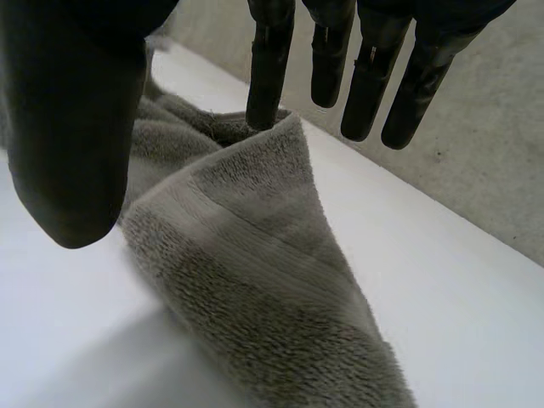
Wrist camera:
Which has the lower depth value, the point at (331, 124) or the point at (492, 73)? The point at (492, 73), by the look of it.
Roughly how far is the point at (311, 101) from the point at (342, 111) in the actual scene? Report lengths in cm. 7.4 cm or so.
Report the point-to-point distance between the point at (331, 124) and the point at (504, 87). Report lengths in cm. ~30.6 cm
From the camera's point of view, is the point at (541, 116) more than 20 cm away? yes
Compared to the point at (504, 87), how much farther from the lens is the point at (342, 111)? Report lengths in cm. It's 15.2 cm farther away.
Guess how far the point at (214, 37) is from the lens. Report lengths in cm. Somewhere near 83.0 cm.
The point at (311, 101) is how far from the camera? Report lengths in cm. The depth is 73.0 cm.
